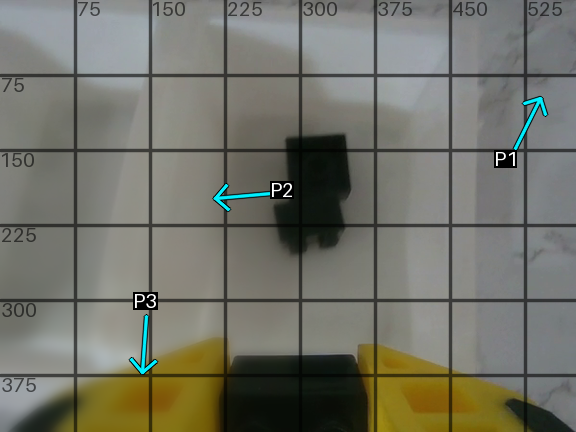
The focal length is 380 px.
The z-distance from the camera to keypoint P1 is 22 cm.
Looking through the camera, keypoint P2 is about 21 cm away.
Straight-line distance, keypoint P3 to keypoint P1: 26 cm.
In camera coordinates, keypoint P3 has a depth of 7 cm.
